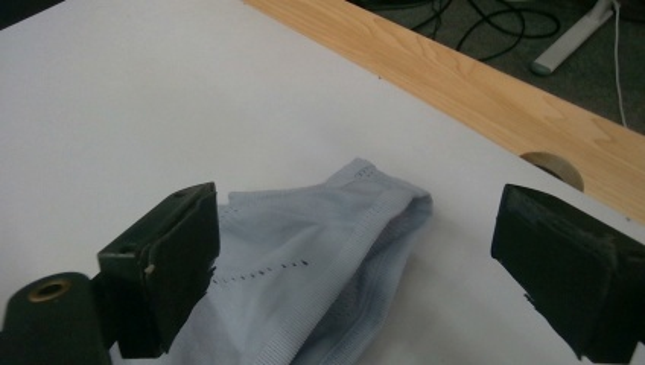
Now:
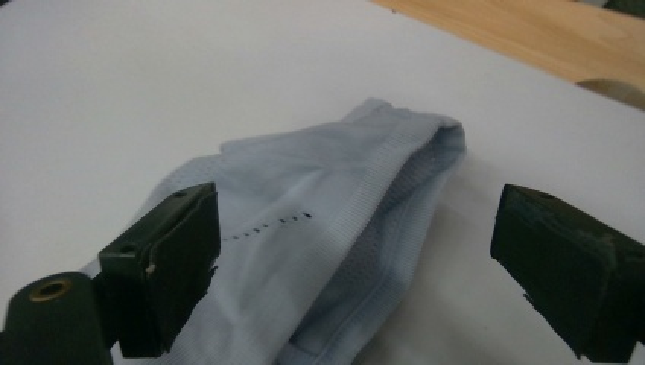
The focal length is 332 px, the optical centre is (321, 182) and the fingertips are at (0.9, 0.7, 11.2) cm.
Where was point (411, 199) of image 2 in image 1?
[388, 251]
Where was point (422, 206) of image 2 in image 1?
[396, 256]
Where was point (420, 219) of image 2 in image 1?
[395, 268]
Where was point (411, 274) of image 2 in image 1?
[385, 314]
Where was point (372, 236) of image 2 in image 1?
[355, 280]
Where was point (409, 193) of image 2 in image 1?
[387, 246]
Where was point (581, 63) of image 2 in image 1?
[529, 137]
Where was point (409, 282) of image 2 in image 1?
[384, 320]
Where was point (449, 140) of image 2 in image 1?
[420, 206]
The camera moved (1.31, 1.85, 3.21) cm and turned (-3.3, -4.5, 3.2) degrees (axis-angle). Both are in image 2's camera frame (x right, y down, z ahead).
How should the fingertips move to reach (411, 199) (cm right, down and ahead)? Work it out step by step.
Match in image 1: (388, 251)
Lens distortion: small
Without the rotation = (388, 251) rotated by (3.3, 4.5, -3.2) degrees = (418, 228)
Parallax in y = 228 - 199 = 29 px
Pixels from centre = 228 - 182 = 46 px
Depth = (focal length * move down - pixels from centre * move ahead) / parallax = (332 * 1.85 - 46 * 3.21) / 29 = (614.2 - 147.66) / 29 = 466.54 / 29 = 16.1 cm
Right of the camera = (x - centre x) * depth / focal length = (411 - 321) * 16.1 / 332 = 4.4 cm
Down from the camera = (y - centre y) * depth / focal length = (199 - 182) * 16.1 / 332 = 0.8 cm
From the fingertips = (right, down, depth) - fingertips = (4.4, 0.8, 16.1) - (0.9, 0.7, 11.2) = (3.5, 0.1, 4.9) cm
Would the fingertips close on that exact spot? no
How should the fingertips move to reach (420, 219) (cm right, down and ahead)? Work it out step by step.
Match in image 1: (395, 268)
Lens distortion: small
Without the rotation = (395, 268) rotated by (3.3, 4.5, -3.2) degrees = (426, 244)
Parallax in y = 244 - 219 = 25 px
Pixels from centre = 244 - 182 = 62 px
Depth = (focal length * move down - pixels from centre * move ahead) / parallax = (332 * 1.85 - 62 * 3.21) / 25 = (614.2 - 199.02) / 25 = 415.18 / 25 = 16.6 cm
Right of the camera = (x - centre x) * depth / focal length = (420 - 321) * 16.6 / 332 = 5.0 cm
Down from the camera = (y - centre y) * depth / focal length = (219 - 182) * 16.6 / 332 = 1.9 cm
From the fingertips = (right, down, depth) - fingertips = (5.0, 1.9, 16.6) - (0.9, 0.7, 11.2) = (4.1, 1.2, 5.4) cm
Would the fingertips close on that exact spot? no
